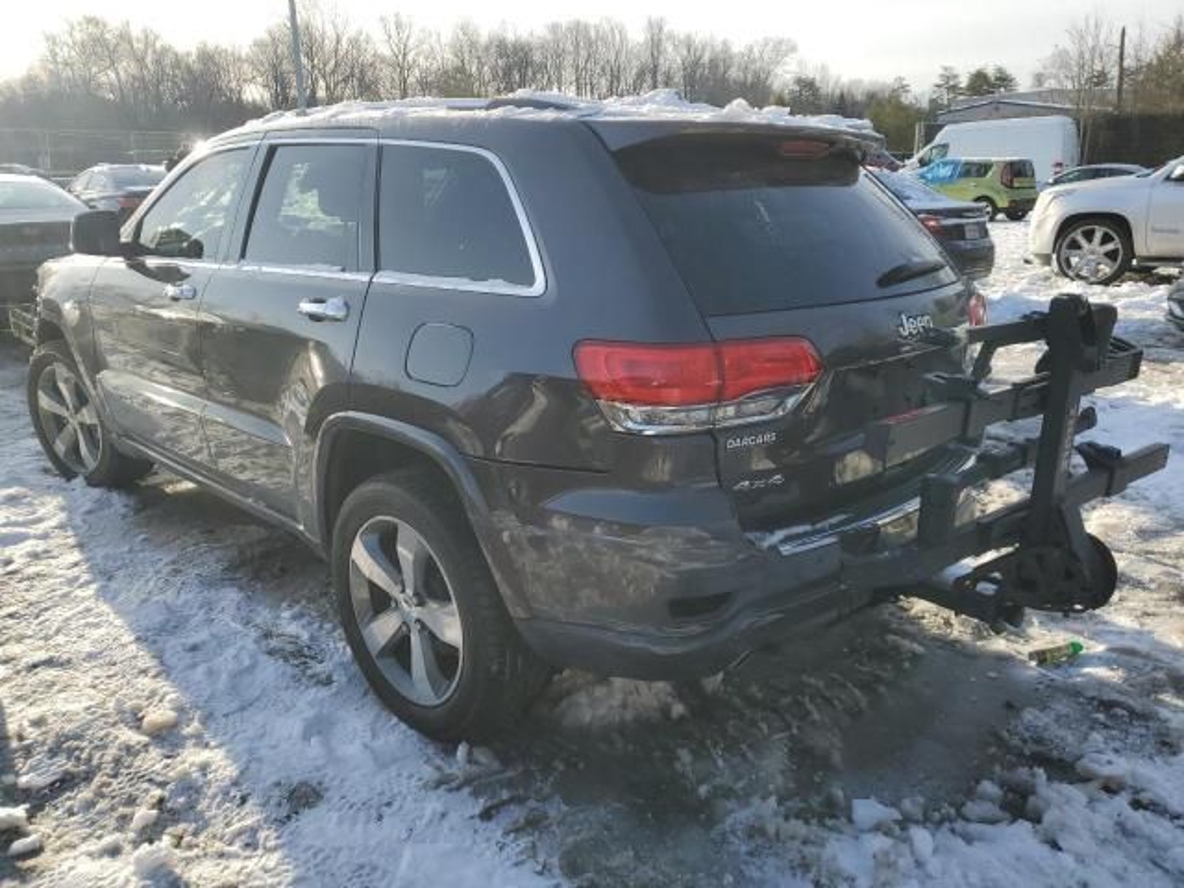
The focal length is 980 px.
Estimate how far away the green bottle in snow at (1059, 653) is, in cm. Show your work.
Opposite edges: (1028, 660), (1084, 647)
Physical span ≈ 20.0 cm
Span in the image = √((1084 - 1028)² + (660 - 647)²) = 57 px
Distance = focal length × physical span / span in the image = 980 × 20.0 / 57 = 343.9 cm
